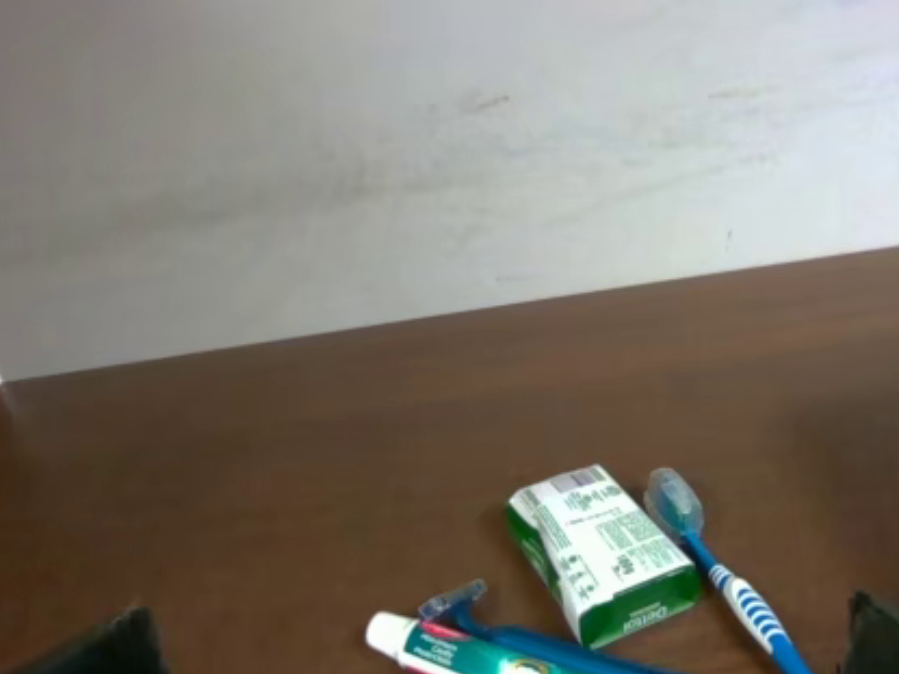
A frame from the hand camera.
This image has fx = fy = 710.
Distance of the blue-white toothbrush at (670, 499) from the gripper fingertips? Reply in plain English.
The blue-white toothbrush at (670, 499) is located 0.260m from the end effector's fingertips.
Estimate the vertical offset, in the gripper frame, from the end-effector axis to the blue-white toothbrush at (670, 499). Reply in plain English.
The up/down offset of the blue-white toothbrush at (670, 499) from the tool axis, in the gripper's own frame, is 0.126m down.
